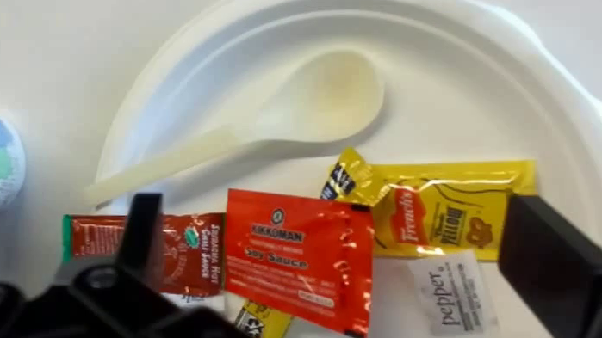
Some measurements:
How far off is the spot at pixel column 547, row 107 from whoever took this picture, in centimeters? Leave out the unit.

23.0

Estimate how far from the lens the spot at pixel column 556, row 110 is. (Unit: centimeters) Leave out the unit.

22.7

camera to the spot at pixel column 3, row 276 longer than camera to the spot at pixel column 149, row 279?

yes

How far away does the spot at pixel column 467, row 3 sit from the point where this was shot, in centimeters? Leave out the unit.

23.3

